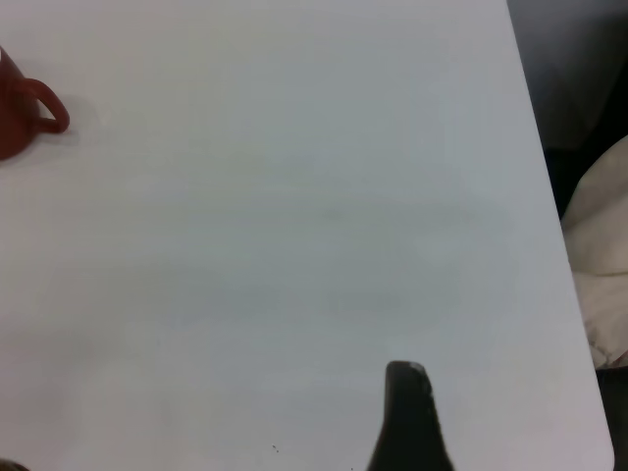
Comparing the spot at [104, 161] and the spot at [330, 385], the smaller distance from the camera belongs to the spot at [330, 385].
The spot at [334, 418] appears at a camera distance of 43.2cm.
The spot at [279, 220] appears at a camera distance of 51.4cm.
